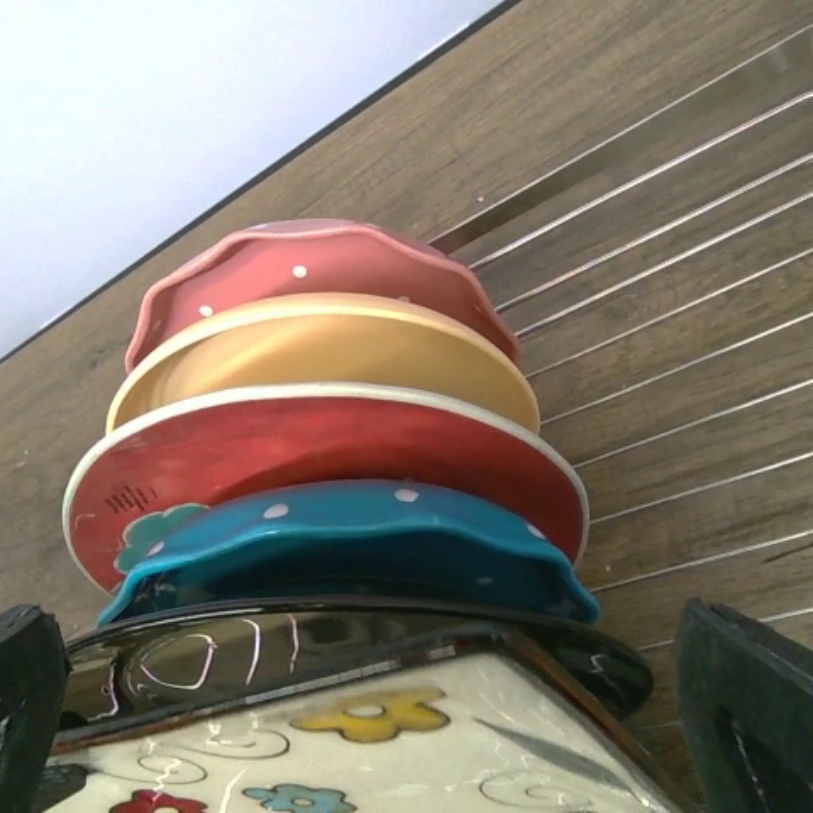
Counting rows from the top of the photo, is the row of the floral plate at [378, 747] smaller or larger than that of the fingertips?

larger

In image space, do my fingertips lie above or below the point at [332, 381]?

below

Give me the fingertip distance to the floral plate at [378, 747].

roughly 11.1 cm

